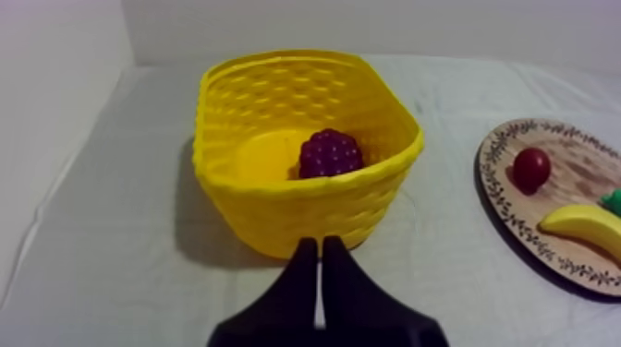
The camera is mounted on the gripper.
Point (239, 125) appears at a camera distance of 44.1 cm.
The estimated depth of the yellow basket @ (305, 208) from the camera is 25.7 cm.
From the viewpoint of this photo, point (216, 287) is 31.0 cm away.
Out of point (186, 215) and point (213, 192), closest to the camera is point (213, 192).
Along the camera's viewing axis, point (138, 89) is 59.5 cm out.
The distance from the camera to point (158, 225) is 36.5 cm.
